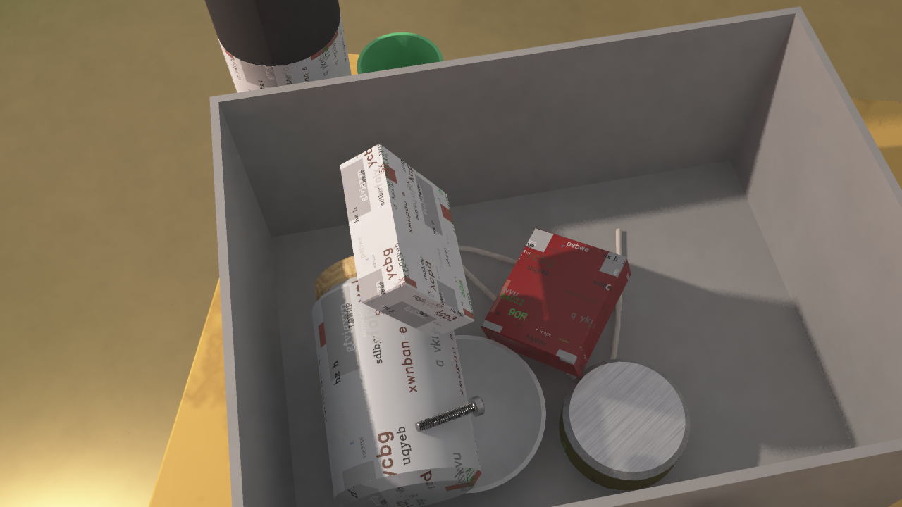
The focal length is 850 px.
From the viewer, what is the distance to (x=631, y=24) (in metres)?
1.67

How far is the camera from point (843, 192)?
0.55 metres

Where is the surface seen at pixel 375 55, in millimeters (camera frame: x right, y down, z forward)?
(-62, -162, 697)

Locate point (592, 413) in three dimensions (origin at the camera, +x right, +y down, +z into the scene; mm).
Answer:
(95, 107, 568)

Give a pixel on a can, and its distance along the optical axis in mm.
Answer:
[624, 424], 563 mm

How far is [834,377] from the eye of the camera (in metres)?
0.60

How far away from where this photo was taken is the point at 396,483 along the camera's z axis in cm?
47.2

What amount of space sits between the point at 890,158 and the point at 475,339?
0.40 meters

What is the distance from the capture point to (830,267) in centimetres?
58.5

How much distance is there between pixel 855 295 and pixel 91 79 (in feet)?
4.83

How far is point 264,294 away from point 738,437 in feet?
1.15

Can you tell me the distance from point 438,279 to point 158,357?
968 mm

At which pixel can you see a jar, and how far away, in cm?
[387,402], 48.8 cm

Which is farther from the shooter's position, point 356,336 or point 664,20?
point 664,20

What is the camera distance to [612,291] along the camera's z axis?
1.925 ft

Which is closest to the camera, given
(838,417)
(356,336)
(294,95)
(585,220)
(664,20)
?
(356,336)

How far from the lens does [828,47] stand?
1.62 metres

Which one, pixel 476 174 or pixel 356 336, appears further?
pixel 476 174

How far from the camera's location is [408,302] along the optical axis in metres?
0.47
